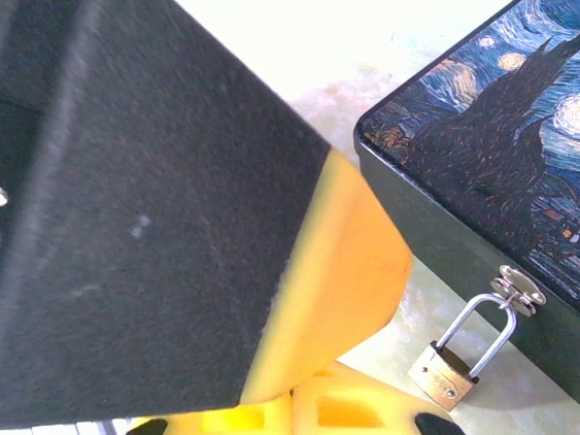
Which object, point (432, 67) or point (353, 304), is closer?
point (353, 304)

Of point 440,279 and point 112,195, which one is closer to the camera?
point 112,195

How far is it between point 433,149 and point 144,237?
0.648ft

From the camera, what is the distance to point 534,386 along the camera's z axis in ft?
0.746

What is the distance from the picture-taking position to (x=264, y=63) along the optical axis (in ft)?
1.327

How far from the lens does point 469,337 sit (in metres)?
0.246

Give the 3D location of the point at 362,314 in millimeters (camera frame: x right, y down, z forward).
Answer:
(12, 16, 68)

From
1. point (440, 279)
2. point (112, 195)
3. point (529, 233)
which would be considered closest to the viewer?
point (112, 195)

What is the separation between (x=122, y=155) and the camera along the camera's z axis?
43 millimetres

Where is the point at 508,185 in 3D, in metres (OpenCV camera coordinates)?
(0.107, -0.016, 0.197)

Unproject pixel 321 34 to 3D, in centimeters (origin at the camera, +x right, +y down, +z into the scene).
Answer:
(3.3, -18.7, 40.8)

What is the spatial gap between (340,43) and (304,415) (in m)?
0.393

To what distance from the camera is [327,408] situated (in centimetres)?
7.2

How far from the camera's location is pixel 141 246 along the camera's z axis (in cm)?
4.5

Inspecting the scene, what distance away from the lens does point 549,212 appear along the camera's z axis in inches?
7.33

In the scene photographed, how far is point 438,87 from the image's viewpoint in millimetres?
234

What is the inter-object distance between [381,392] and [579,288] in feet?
0.471

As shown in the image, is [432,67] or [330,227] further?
[432,67]

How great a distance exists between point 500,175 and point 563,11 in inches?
5.05

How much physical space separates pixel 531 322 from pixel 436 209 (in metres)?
0.073

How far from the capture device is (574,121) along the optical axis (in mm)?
206

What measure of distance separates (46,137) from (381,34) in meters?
0.406

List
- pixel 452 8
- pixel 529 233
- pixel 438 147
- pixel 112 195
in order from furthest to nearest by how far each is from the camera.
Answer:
pixel 452 8 > pixel 438 147 > pixel 529 233 > pixel 112 195
